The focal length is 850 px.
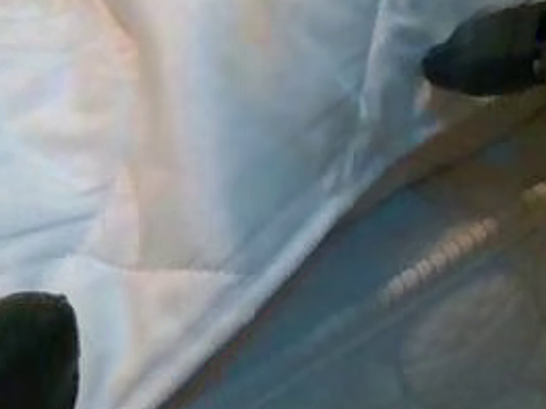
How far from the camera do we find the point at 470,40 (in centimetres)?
27.3

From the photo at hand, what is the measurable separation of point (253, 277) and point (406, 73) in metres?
0.090

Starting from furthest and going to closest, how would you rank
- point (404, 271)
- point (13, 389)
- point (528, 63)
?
point (404, 271) > point (528, 63) > point (13, 389)

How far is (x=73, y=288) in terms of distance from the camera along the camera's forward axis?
257 millimetres

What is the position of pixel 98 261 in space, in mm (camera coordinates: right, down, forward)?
(-54, 18, 261)

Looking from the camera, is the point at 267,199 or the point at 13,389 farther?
the point at 267,199

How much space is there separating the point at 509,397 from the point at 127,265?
177 mm

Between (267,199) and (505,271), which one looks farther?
(505,271)

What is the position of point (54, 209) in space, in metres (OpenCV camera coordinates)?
(-0.070, 0.002, 0.273)

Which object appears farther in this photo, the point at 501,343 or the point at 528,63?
the point at 501,343

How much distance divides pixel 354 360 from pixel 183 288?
79 mm

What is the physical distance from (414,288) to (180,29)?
12.2 centimetres

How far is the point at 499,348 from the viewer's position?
0.331 meters

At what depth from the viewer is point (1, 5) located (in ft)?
1.284

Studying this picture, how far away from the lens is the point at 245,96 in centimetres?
27.3

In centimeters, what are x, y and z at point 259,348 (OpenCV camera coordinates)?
(-0.4, 4.9, 28.2)

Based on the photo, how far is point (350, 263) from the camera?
0.974ft

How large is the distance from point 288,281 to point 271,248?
1.2cm

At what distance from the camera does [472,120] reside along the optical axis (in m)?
0.305

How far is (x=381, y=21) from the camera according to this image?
0.943 feet

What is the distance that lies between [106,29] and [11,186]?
0.078 m

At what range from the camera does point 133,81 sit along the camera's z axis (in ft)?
0.971

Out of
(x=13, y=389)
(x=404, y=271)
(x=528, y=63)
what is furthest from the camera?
(x=404, y=271)
